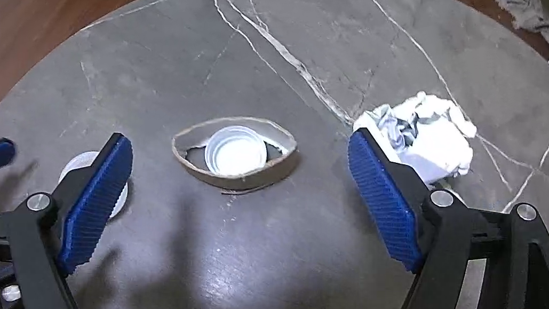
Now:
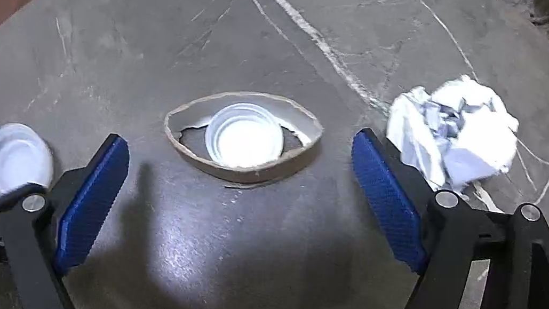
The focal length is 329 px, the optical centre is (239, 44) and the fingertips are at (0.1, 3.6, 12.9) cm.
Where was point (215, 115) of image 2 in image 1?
[212, 136]
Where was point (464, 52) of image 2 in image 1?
[439, 69]
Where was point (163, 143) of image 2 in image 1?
[171, 160]
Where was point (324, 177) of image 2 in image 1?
[305, 184]
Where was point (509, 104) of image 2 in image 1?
[481, 113]
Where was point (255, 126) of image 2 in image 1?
[245, 143]
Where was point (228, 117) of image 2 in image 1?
[223, 138]
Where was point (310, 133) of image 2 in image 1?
[288, 147]
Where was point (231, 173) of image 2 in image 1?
[224, 181]
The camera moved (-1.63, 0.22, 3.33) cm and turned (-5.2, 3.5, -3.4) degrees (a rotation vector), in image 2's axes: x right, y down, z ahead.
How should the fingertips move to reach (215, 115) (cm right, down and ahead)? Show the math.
In image 1: (212, 136)
Lens distortion: small
Without the rotation = (212, 136) rotated by (5.2, -3.5, 3.4) degrees = (188, 103)
Shift in x = 188 - 215 = -27 px
Pixels from centre = 188 - 239 = -51 px
Depth = (focal length * move right - pixels from centre * move ahead) / shift = (329 * (-1.63) - (-51) * 3.33) / (-27) = (-536.27 - (-169.83)) / (-27) = -366.44 / (-27) = 13.6 cm
Right of the camera = (x - centre x) * depth / focal length = (215 - 239) * 13.6 / 329 = -1.0 cm
Down from the camera = (y - centre y) * depth / focal length = (115 - 44) * 13.6 / 329 = 2.9 cm
Offset = (right, down, depth) - fingertips = (-1.0, 2.9, 13.6) - (0.1, 3.6, 12.9) = (-1.1, -0.7, 0.7) cm
Between the fingers? maybe
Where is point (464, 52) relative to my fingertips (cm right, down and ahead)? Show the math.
In image 1: (439, 69)
Lens distortion: too large to triangulate
Estimated depth ~ 16.9 cm
Right of the camera ~ 14.0 cm
Down from the camera ~ 0.5 cm
Offset = (right, down, depth) - fingertips = (14.0, 0.5, 16.9) - (0.1, 3.6, 12.9) = (13.9, -3.1, 4.0) cm
Between the fingers? no
